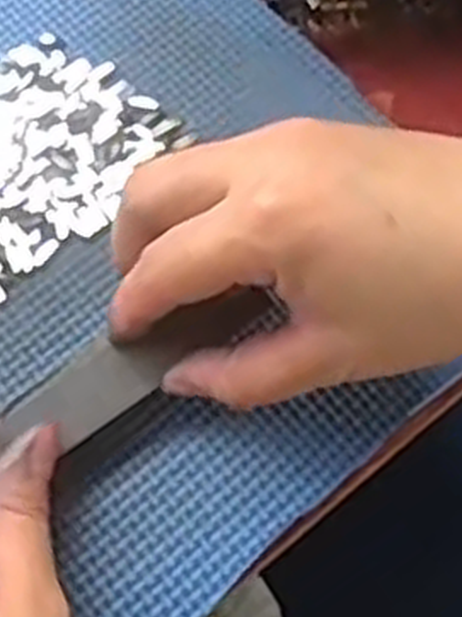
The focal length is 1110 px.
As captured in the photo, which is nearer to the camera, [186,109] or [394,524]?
[186,109]

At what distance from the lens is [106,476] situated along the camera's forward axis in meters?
0.349

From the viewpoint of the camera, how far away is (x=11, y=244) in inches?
14.57

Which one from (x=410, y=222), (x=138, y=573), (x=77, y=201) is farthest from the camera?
(x=77, y=201)

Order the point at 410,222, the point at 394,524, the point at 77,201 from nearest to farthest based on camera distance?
the point at 410,222
the point at 77,201
the point at 394,524

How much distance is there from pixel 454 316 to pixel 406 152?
1.78 inches

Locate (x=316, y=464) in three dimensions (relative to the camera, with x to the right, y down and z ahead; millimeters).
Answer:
(26, 49, 361)

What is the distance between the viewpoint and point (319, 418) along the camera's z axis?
363 millimetres

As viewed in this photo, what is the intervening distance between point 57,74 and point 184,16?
2.21 inches

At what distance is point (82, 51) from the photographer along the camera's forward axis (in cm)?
40.3

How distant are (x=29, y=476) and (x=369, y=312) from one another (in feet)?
0.348

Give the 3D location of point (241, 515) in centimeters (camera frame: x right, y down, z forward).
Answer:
(0.3, 6.4, 35.6)

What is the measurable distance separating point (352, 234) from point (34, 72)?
16.3 centimetres

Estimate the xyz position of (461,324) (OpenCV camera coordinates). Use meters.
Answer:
(0.061, 0.004, 0.305)

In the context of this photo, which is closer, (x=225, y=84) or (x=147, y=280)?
(x=147, y=280)

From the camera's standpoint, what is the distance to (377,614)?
0.511 metres

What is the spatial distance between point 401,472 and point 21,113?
22.6 centimetres

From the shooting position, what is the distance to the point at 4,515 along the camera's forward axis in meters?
0.309

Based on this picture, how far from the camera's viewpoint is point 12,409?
35.5cm

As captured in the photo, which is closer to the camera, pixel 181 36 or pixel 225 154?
pixel 225 154

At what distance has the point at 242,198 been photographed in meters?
0.293

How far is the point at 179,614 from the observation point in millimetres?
343

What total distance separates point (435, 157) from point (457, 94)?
0.411 feet
